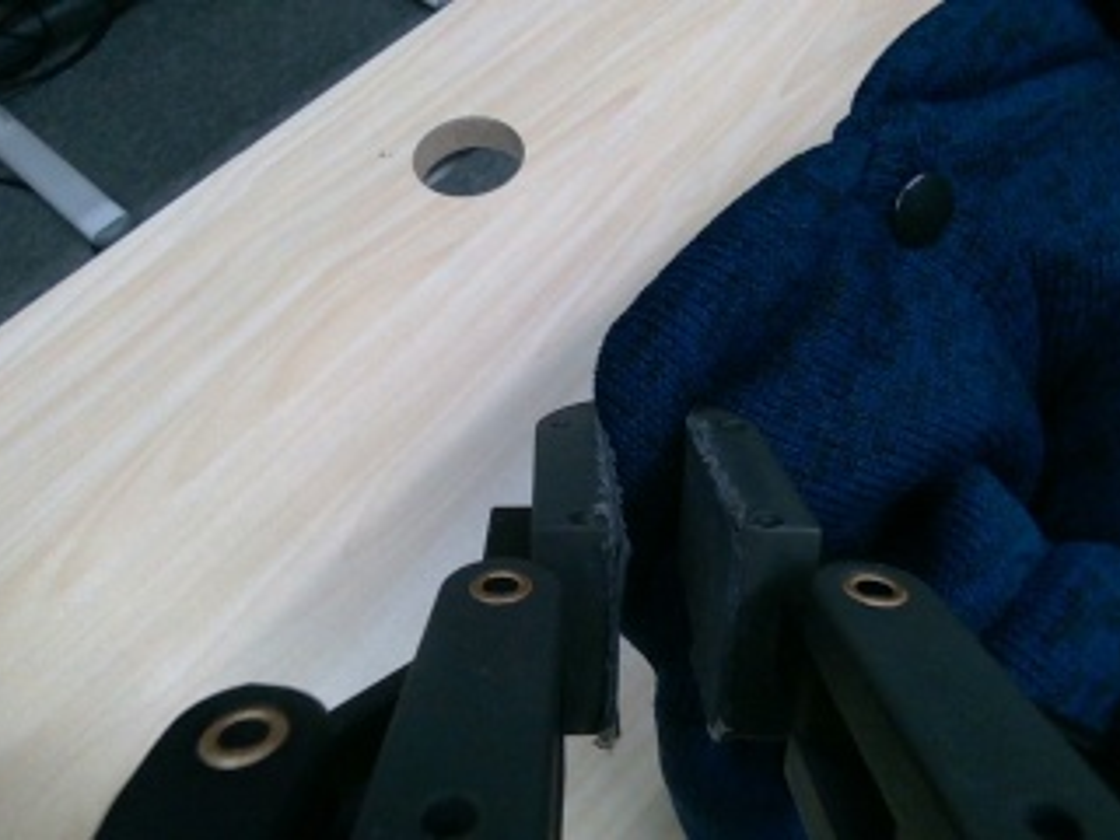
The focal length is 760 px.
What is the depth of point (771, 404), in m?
0.09
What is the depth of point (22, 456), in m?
0.28
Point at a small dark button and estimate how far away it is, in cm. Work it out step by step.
Location: (925, 197)
Endpoints: (907, 242), (939, 176)
Size in pixels = √((939 - 907)² + (242 - 176)²) = 73 px
Physical size ≈ 1.0 cm
Depth = focal length · physical size / size in pixels = 760 · 1.0 / 73 = 10.4 cm
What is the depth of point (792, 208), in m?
0.09
